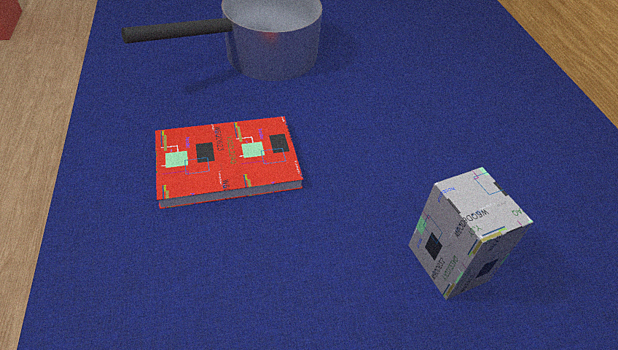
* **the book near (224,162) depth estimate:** 24 in
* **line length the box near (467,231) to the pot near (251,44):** 18 in
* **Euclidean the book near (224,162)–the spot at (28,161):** 50 in
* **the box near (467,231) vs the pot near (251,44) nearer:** the box
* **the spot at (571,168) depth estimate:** 27 in
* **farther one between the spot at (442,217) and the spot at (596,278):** the spot at (596,278)
